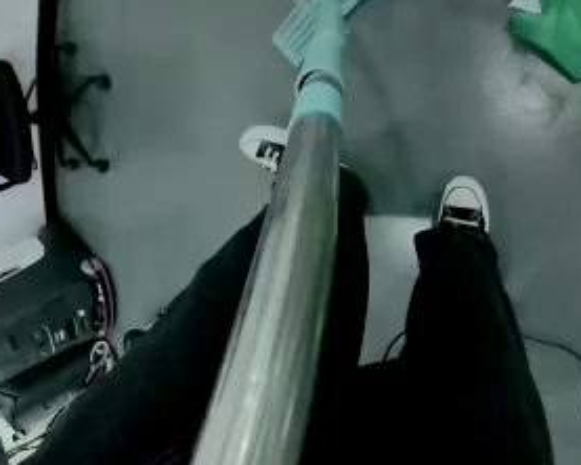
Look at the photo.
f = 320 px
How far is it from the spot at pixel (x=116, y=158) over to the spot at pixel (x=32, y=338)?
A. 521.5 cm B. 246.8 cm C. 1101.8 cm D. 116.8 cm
D.
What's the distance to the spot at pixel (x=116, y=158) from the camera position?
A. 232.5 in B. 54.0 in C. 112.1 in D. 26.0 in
B.
